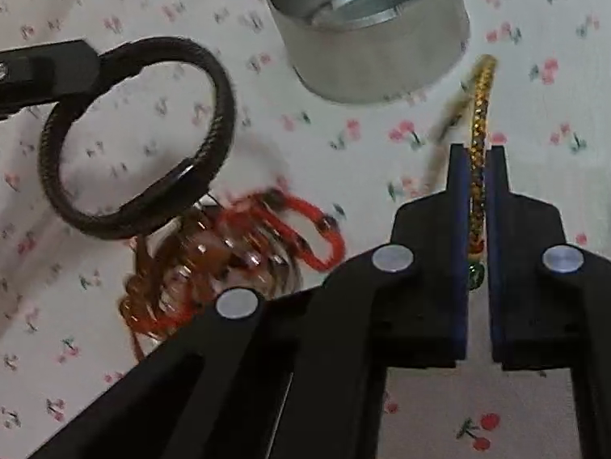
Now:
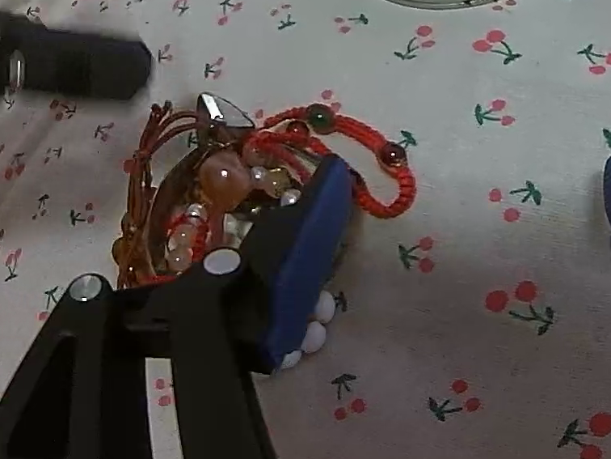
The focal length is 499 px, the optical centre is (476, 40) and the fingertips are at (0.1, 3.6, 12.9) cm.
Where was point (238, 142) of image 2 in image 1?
[213, 221]
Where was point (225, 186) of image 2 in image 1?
[205, 252]
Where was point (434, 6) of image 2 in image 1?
[360, 103]
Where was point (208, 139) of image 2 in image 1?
[189, 219]
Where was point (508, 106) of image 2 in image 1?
[414, 183]
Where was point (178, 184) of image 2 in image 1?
[168, 252]
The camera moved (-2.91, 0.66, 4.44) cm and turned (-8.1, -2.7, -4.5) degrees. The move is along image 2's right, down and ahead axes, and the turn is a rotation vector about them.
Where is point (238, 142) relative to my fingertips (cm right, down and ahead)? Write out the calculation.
Match in image 1: (213, 221)
Lens distortion: too large to triangulate
Estimated depth ≈ 14.7 cm
Right of the camera ≈ -7.8 cm
Down from the camera ≈ 3.3 cm
From the fingertips = (right, down, depth) - fingertips = (-7.8, 3.3, 14.7) - (0.1, 3.6, 12.9) = (-7.9, -0.3, 1.8) cm
If I closed now, would that point be between the fingertips? no
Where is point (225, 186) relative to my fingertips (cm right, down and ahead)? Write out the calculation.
Match in image 1: (205, 252)
Lens distortion: too large to triangulate
Estimated depth ≈ 12.9 cm
Right of the camera ≈ -7.4 cm
Down from the camera ≈ 4.3 cm
From the fingertips = (right, down, depth) - fingertips = (-7.4, 4.3, 12.9) - (0.1, 3.6, 12.9) = (-7.5, 0.7, 0.0) cm
If I closed now, would that point be between the fingertips? no
